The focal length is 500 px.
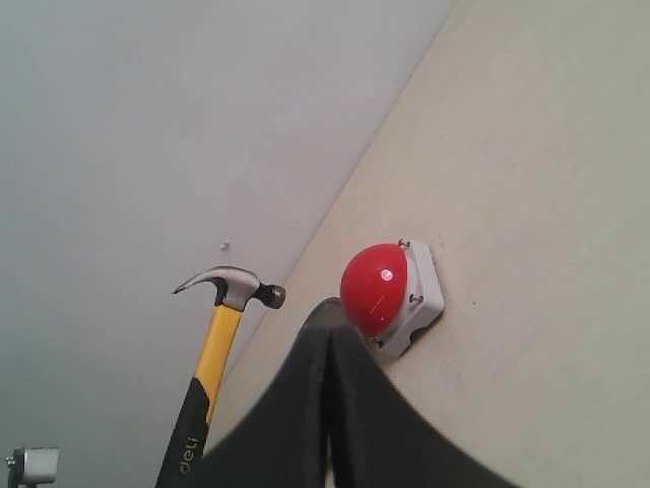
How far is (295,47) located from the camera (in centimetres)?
64.1

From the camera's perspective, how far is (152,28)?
2.011 ft

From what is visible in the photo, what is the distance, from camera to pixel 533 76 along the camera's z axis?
44.3 centimetres

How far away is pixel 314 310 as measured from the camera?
68.0cm

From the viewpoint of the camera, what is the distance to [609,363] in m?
0.293

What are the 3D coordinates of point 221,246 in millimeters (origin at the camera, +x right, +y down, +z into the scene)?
(-166, 35, 817)

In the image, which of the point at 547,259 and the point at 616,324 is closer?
the point at 616,324

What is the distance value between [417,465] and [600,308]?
0.960 ft

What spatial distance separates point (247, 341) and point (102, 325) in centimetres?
25.9

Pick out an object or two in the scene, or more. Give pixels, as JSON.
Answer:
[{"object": "hammer", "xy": [215, 356]}]

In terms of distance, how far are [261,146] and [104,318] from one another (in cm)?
43.9

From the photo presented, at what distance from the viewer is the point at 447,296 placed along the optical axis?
44.8 centimetres

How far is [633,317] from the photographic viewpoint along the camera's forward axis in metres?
0.289

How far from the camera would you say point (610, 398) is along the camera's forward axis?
28.5cm

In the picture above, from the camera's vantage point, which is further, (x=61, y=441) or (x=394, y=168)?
(x=61, y=441)

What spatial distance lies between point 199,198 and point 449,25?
1.388 feet

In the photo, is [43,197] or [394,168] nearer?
[394,168]

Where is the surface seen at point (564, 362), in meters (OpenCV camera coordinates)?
(0.153, 0.087, 0.321)
